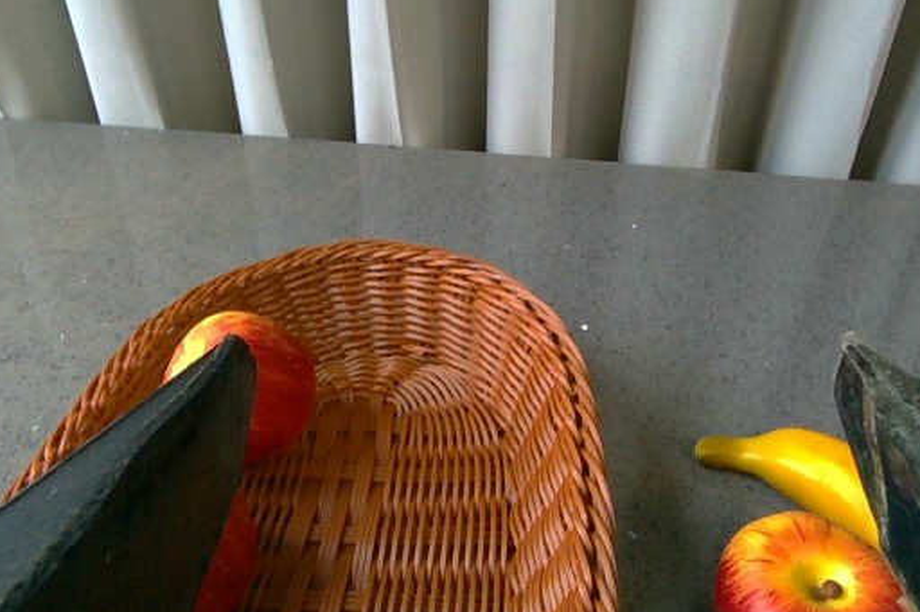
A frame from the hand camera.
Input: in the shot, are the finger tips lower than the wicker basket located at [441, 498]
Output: No
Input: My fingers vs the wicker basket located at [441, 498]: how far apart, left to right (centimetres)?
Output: Left: 2.5 cm
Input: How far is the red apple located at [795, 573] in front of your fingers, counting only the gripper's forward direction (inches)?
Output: Around 3.5 in
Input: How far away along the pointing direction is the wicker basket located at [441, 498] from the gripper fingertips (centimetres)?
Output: Around 15.3 cm
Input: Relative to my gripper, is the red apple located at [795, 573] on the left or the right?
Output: Right
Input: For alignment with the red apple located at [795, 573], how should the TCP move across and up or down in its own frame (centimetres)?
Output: Right: 11.4 cm / down: 18.5 cm
